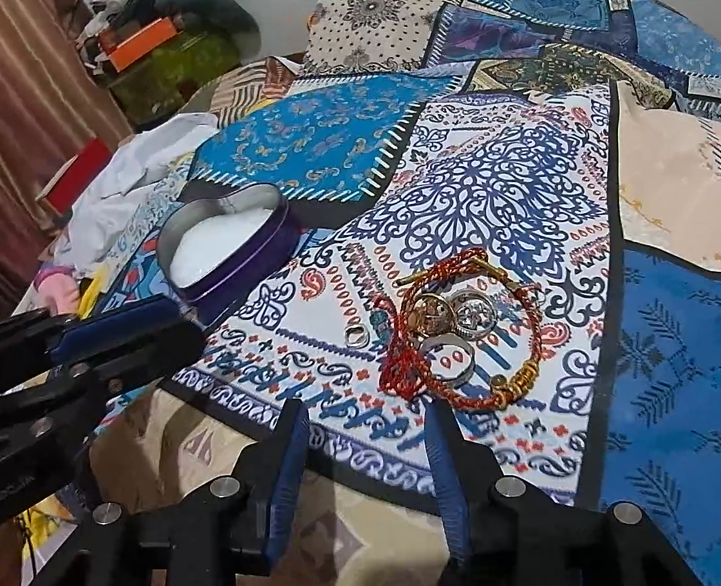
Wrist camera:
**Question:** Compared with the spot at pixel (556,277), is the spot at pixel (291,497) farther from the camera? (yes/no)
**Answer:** no

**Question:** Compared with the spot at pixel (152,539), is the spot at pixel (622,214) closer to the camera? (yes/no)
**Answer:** no

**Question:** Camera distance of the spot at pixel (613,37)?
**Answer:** 44.6 centimetres

